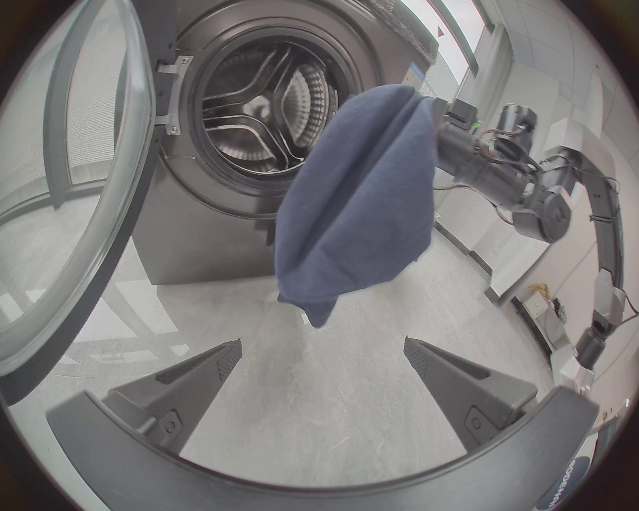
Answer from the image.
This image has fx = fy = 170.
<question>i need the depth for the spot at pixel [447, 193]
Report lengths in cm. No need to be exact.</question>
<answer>186cm</answer>
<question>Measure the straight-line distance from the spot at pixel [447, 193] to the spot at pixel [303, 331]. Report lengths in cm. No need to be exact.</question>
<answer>242cm</answer>
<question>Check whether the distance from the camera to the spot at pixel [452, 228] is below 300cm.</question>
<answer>yes</answer>
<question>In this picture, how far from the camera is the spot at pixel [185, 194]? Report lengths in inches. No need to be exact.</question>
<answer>10in</answer>
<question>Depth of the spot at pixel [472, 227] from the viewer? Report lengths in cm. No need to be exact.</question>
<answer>172cm</answer>
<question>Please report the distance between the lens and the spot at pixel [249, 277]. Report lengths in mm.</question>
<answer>513mm</answer>
